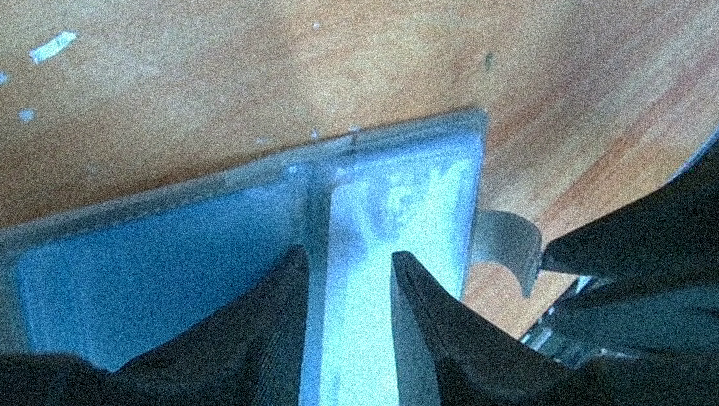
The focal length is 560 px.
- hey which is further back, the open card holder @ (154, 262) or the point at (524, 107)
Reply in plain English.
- My answer is the point at (524, 107).
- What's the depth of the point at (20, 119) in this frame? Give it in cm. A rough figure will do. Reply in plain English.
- Its depth is about 10 cm.
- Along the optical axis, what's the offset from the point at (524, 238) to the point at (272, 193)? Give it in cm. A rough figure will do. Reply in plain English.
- Looks like -6 cm.
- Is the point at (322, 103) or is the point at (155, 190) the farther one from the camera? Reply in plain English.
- The point at (322, 103) is the farther one.
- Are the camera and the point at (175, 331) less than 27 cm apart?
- Yes
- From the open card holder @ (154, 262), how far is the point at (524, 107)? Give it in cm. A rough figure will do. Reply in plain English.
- Around 15 cm, point to point.
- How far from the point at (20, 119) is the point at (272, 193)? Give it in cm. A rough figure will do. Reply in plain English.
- Just about 5 cm.
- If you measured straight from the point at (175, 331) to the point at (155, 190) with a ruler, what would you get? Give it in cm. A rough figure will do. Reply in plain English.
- About 3 cm apart.
